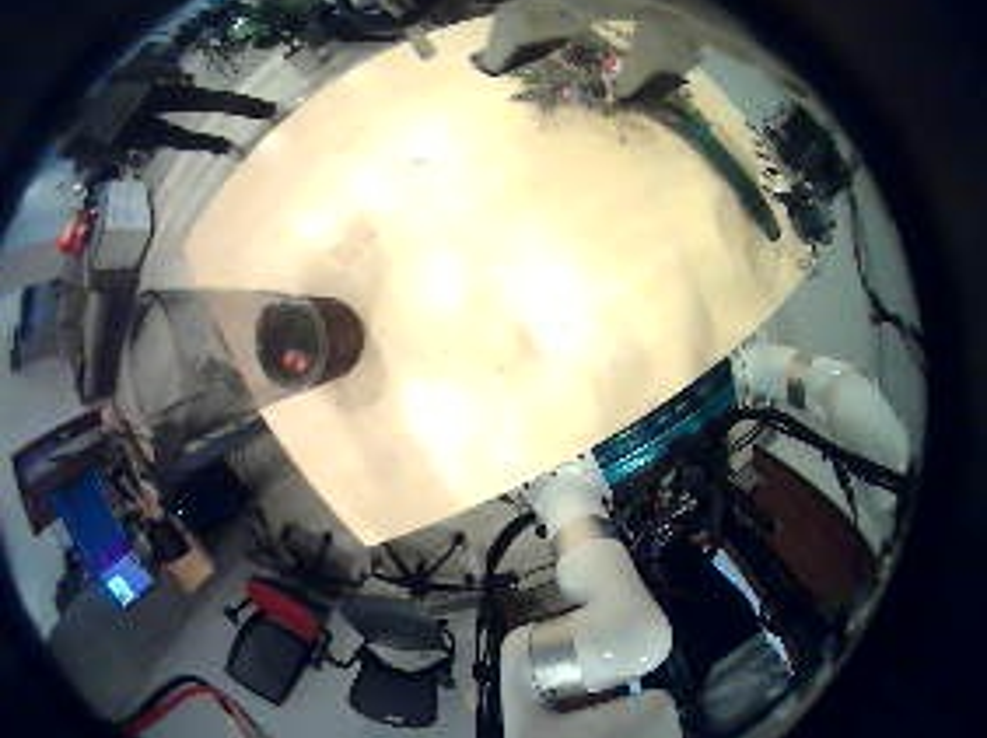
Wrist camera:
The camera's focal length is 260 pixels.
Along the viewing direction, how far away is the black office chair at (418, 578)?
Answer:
1.311 m
